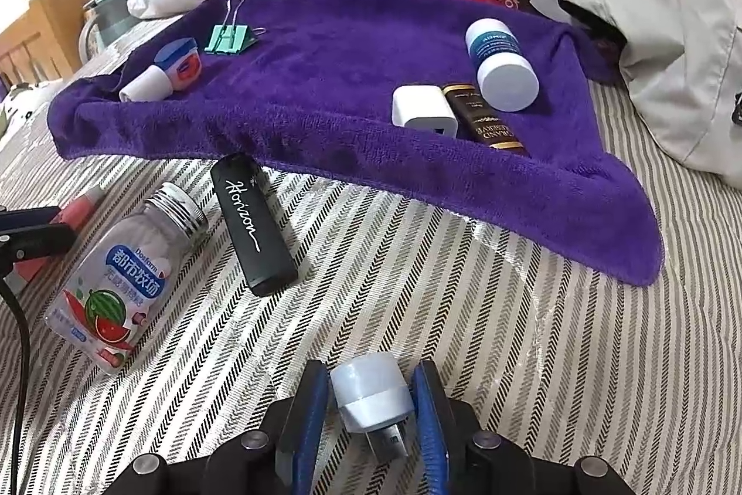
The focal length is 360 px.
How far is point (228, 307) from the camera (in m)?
0.139
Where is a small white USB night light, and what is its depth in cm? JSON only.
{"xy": [371, 394], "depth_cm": 10.2}
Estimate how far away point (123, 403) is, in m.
0.117
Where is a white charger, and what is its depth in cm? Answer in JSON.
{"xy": [424, 109], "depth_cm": 15.1}
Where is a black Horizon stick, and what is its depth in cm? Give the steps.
Location: (254, 227)
Edges: (229, 233), (274, 216)
Span in the image = √((274 - 229)² + (233 - 216)²) = 48 px
Actual span ≈ 2.1 cm
Distance from the camera = focal length × actual span / span in the image = 360 × 2.1 / 48 = 15.8 cm
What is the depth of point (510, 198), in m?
0.137
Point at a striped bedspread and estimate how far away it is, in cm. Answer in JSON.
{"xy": [538, 349], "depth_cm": 12.9}
